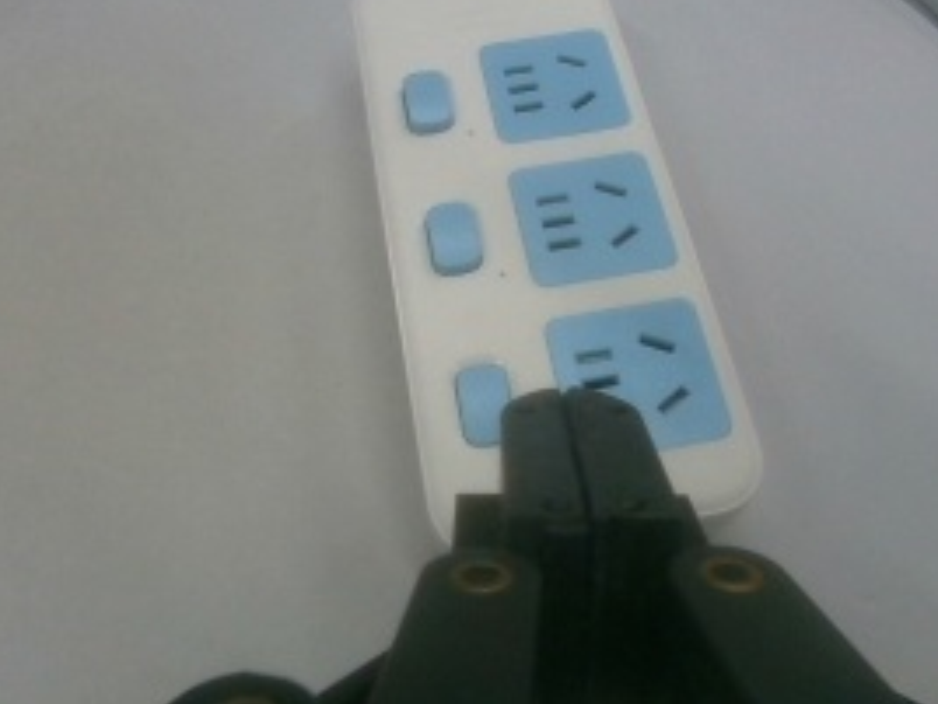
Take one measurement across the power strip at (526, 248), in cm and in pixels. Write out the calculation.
Actual span ≈ 6.9 cm
Edges: (394, 269), (685, 225)
Apparent span = √((685 - 394)² + (269 - 225)²) = 294 px
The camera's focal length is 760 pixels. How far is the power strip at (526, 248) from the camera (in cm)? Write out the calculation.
Distance = focal length × actual span / apparent span = 760 × 6.9 / 294 = 17.8 cm
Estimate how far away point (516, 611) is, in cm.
6.8
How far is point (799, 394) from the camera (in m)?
0.193
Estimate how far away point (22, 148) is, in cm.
22.5
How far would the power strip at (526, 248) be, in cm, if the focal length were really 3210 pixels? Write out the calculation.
Distance = focal length × actual span / apparent span = 3210 × 6.9 / 294 = 75.3 cm
